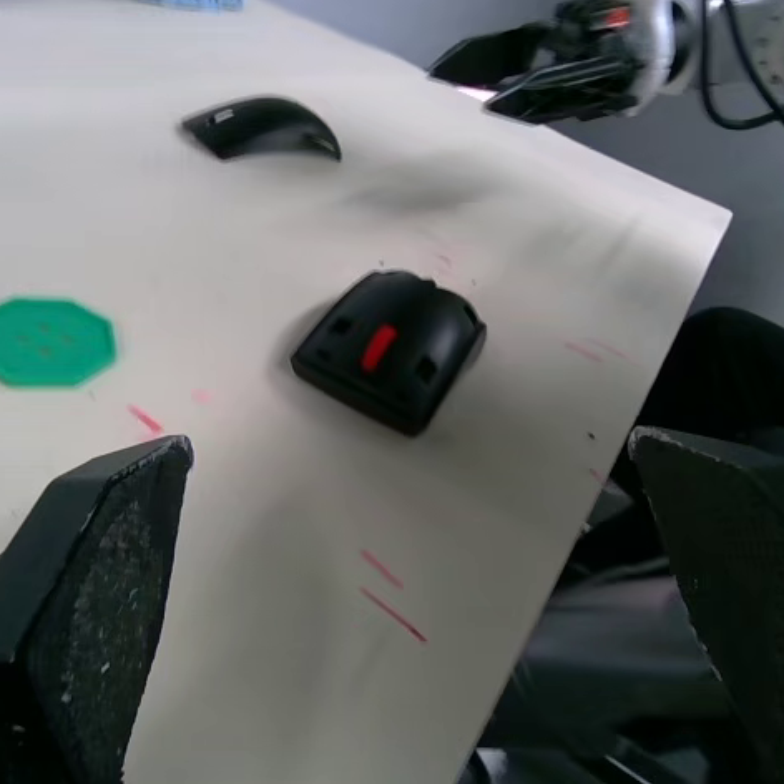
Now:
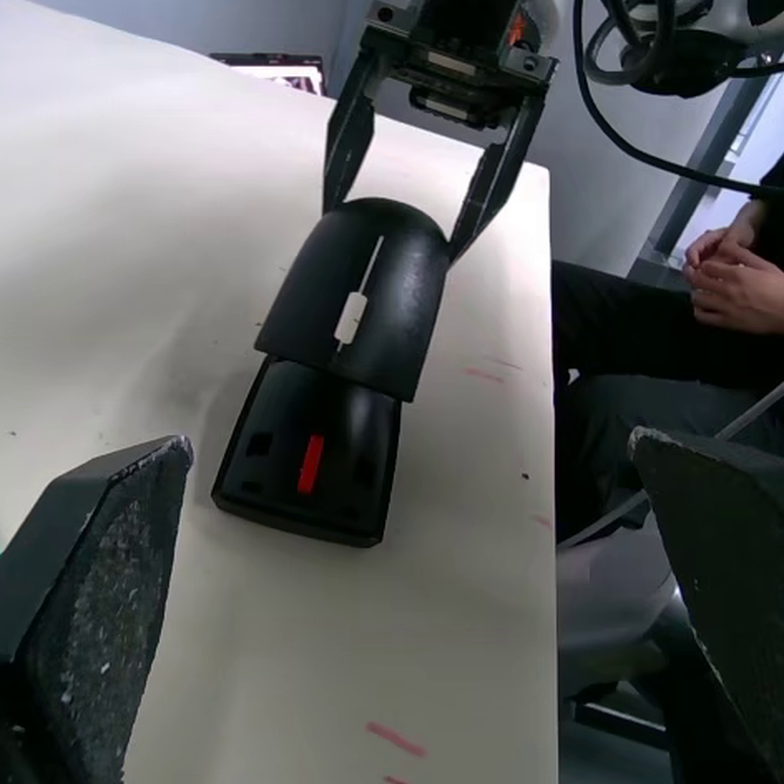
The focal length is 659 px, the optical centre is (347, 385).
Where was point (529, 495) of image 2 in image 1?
[589, 452]
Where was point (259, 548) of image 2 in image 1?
[318, 409]
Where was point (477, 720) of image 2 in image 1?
[462, 584]
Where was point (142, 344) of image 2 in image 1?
[276, 253]
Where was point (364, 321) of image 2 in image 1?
moved
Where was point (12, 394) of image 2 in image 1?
[163, 259]
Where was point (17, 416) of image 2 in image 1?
[162, 273]
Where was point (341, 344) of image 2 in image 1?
moved
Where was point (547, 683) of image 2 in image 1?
[542, 585]
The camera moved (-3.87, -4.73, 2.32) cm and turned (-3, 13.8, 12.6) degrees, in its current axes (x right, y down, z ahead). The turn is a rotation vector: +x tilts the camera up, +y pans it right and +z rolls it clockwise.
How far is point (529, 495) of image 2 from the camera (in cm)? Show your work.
In image 1: (589, 452)
Lens distortion: small
Without the rotation = (589, 452) rotated by (3, -13.8, -12.6) degrees = (426, 380)
Shift in y = 380 - 495 = -115 px
Pixels from centre = 380 - 385 = -5 px
Depth = (focal length × move down - pixels from centre × move ahead) / shift = (659 × (-4.73) - (-5) × 2.32) / (-115) = (-3117.07 - (-11.6)) / (-115) = -3105.47 / (-115) = 27.0 cm
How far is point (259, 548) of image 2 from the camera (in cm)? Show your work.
In image 1: (318, 409)
Lens distortion: small
Without the rotation = (318, 409) rotated by (3, -13.8, -12.6) degrees = (158, 399)
Shift in y = 399 - 548 = -149 px
Pixels from centre = 399 - 385 = 14 px
Depth = (focal length × move down - pixels from centre × move ahead) / shift = (659 × (-4.73) - 14 × 2.32) / (-149) = (-3117.07 - 32.48) / (-149) = -3149.55 / (-149) = 21.1 cm
